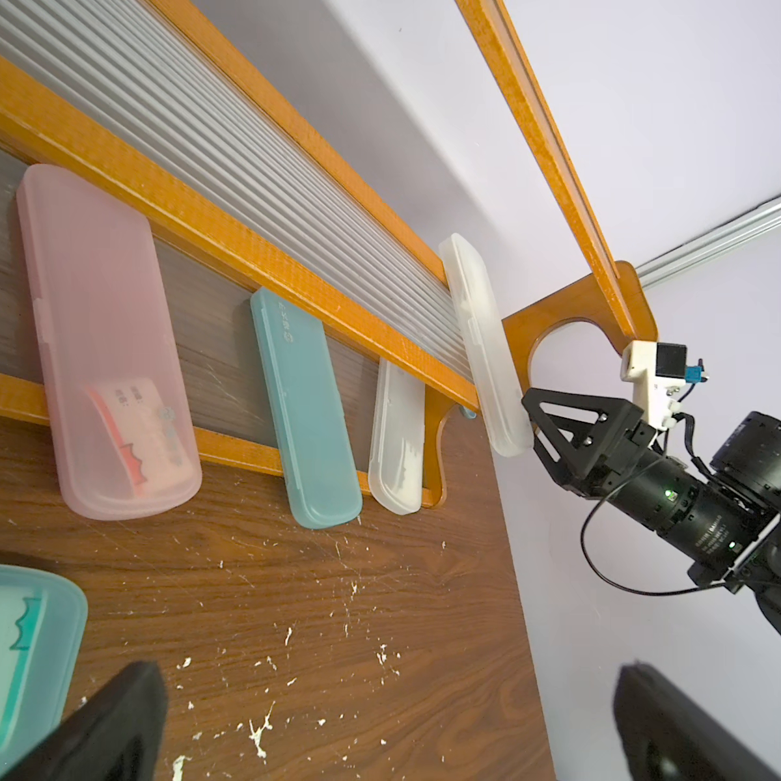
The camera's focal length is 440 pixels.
Q1. In this image, is the teal pencil case at [309, 421] less than 600 mm from the tips of the fingers?
A1. Yes.

Q2. Which way to the pink pencil case at [123, 432] from the tool tip, left or right?
A2. Hmm, left.

Q3. Along the approach axis only, how far from the fingertips to the pink pencil case at [123, 432]? In mm, please.
A3. Approximately 170 mm.

